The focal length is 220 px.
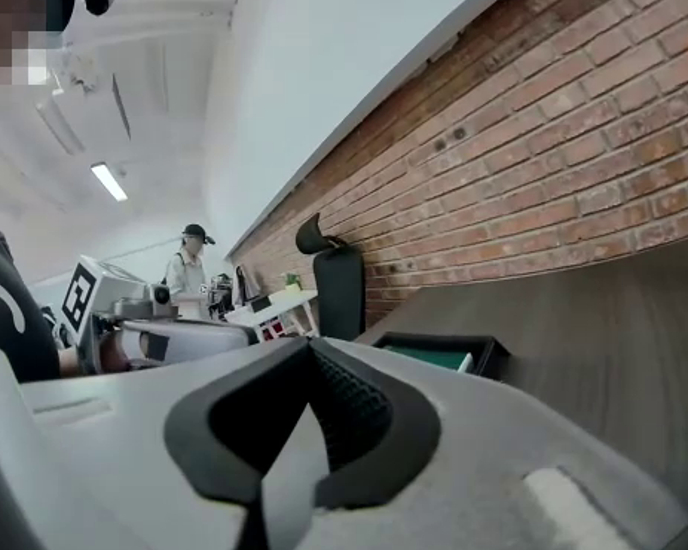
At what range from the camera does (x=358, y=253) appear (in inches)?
34.00

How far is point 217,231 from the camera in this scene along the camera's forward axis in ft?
10.55

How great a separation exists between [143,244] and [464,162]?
4.28m

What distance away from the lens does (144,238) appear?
283.4 cm

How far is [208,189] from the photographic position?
9.861ft

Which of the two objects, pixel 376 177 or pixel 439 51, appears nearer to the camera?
pixel 439 51

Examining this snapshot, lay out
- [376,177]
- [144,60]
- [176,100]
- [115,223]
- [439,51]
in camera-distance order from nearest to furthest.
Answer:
[439,51] → [376,177] → [144,60] → [176,100] → [115,223]

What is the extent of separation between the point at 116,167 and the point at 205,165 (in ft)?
4.53

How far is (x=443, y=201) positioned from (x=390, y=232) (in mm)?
265

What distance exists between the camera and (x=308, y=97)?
2.359ft

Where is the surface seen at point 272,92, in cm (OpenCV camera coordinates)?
(-34.4, -92.1, 87.0)

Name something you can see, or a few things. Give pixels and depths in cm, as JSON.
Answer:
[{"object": "container", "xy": [443, 351], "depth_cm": 35.4}]

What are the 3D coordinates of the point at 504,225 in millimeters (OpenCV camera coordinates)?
(453, -121, 565)

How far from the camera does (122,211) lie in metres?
2.66

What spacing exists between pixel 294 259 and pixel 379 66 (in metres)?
1.39

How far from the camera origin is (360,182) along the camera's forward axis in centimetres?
89.5

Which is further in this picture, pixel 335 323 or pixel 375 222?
pixel 335 323

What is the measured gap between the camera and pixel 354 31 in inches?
17.57
